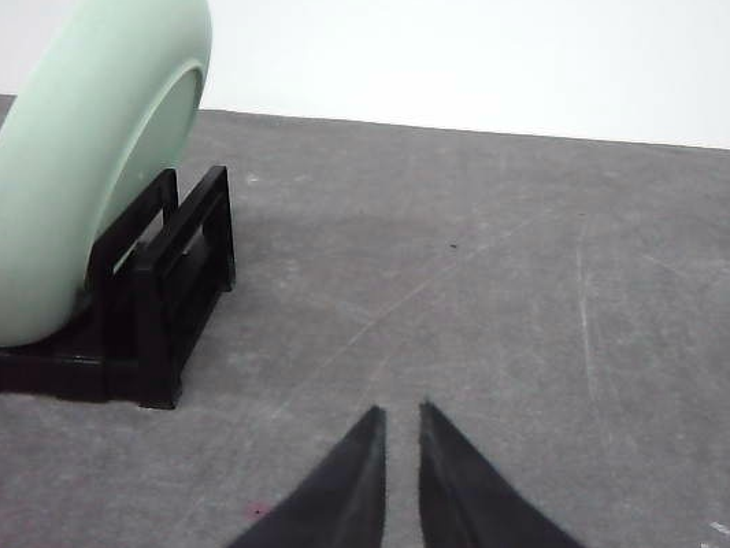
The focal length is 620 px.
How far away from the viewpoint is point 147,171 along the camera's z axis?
1.023ft

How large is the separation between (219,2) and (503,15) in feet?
0.975

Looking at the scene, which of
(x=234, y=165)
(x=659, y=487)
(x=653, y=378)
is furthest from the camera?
(x=234, y=165)

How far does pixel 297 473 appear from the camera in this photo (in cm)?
26.9

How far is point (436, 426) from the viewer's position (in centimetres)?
11.3

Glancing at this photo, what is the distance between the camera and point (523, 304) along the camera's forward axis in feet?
1.299

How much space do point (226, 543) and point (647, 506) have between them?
0.574 feet

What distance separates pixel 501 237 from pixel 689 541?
0.271 metres

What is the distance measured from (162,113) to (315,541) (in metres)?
0.245

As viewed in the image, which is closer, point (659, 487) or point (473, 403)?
point (659, 487)

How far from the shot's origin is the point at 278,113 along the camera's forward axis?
719mm

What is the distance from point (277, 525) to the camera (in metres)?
0.081

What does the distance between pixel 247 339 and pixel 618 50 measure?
536 millimetres

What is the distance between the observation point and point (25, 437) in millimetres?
282

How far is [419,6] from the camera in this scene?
0.650 m

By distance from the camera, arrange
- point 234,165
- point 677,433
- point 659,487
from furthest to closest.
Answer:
point 234,165 > point 677,433 > point 659,487

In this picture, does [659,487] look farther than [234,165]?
No

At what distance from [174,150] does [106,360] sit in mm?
124

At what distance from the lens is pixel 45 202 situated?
0.222 metres

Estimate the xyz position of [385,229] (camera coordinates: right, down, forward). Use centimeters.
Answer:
(1.6, -3.5, 47.9)

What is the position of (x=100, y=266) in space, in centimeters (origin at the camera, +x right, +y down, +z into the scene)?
(-11.0, -0.3, 26.7)

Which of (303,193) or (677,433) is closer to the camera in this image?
(677,433)

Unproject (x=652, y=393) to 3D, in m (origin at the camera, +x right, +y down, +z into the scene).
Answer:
(0.154, 0.064, 0.324)
